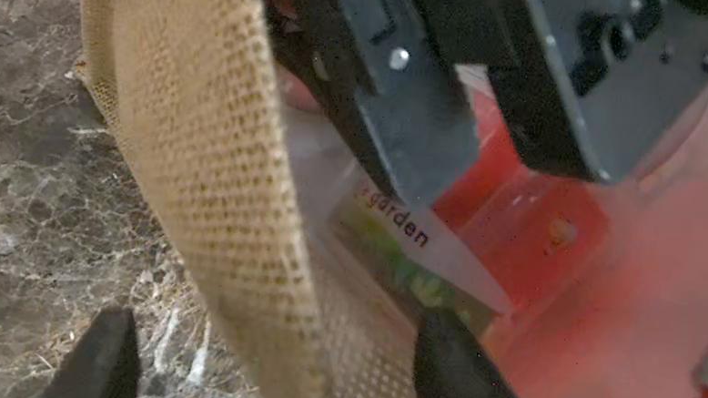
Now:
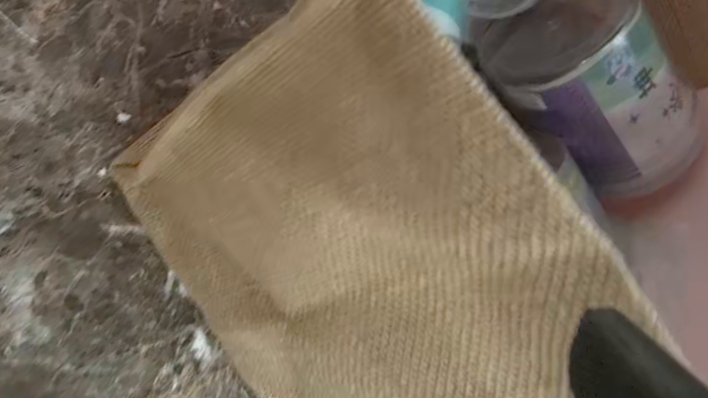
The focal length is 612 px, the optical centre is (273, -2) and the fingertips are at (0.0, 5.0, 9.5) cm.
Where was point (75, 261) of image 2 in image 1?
[41, 168]
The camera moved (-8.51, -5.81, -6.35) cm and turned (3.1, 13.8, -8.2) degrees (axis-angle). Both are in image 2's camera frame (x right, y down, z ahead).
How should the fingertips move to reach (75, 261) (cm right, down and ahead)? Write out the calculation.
Match in image 1: (41, 168)
Lens distortion: small
Without the rotation = (41, 168) rotated by (-3.1, -13.8, 8.2) degrees = (-184, 179)
Disparity in x = -184 - 75 = -259 px
Pixels from centre = -184 - 273 = -457 px
Depth = (focal length * move right - pixels from centre * move ahead) / disparity = (612 * (-8.51) - (-457) * (-6.35)) / (-259) = (-5208.12 - 2901.95) / (-259) = -8110.07 / (-259) = 31.3 cm
Right of the camera ~ -10.1 cm
Down from the camera ~ 12.6 cm
From the fingertips = (right, down, depth) - fingertips = (-10.1, 12.6, 31.3) - (0.0, 5.0, 9.5) = (-10.1, 7.6, 21.8) cm
Would closing now pinch that exact spot? no
